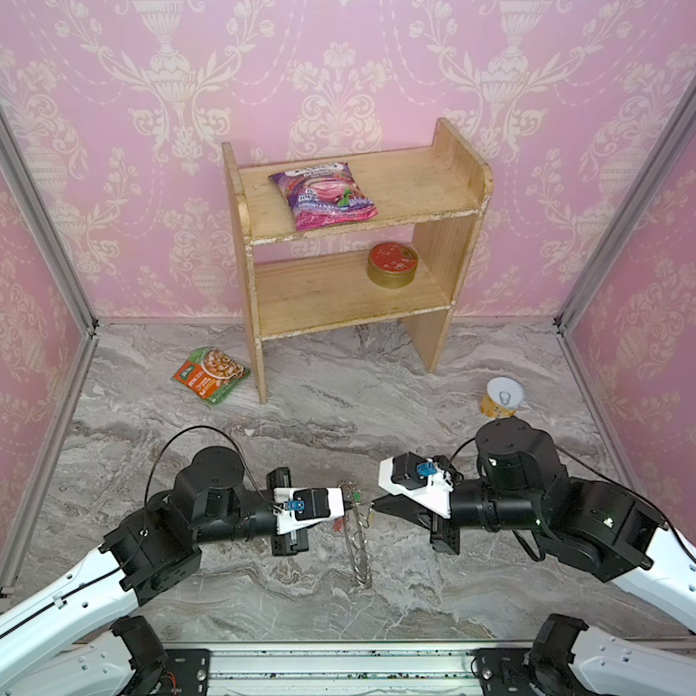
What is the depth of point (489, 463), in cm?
50.3
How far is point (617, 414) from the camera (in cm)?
107.8
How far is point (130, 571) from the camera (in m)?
0.494
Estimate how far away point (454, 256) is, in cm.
91.0
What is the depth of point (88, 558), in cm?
50.0
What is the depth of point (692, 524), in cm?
87.0
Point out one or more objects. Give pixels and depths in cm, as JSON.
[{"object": "purple snack bag", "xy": [319, 195], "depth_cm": 77.0}, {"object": "round red-lid tin", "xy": [389, 265], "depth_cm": 98.9}, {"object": "green orange soup packet", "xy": [210, 374], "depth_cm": 110.7}, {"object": "wooden two-tier shelf", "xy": [444, 190], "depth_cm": 83.7}]
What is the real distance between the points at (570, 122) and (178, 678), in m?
1.136
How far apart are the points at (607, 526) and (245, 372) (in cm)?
78.8
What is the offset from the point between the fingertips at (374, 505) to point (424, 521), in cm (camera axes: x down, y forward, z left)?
0.4, -5.2, -5.2
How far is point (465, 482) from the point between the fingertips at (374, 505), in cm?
12.6
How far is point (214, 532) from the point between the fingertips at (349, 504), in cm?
17.9
